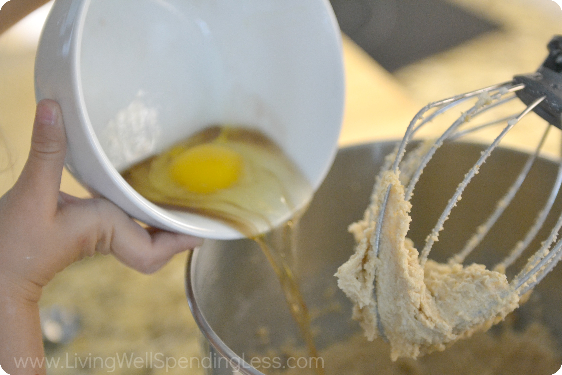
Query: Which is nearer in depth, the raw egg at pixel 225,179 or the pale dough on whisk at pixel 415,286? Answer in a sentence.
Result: Between the raw egg at pixel 225,179 and the pale dough on whisk at pixel 415,286, the one that comes first in depth is the pale dough on whisk.
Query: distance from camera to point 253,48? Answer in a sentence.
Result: The photo places point 253,48 at a depth of 37.5 centimeters.
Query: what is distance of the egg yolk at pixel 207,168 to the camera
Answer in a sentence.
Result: Relative to the camera, the egg yolk at pixel 207,168 sits at a depth of 36.5 centimeters.
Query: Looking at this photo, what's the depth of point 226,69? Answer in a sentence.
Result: The range from the camera to point 226,69 is 38.5 centimeters.
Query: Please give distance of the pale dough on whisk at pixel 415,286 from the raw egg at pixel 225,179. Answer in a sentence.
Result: The Euclidean distance from the pale dough on whisk at pixel 415,286 to the raw egg at pixel 225,179 measures 11.4 centimeters.
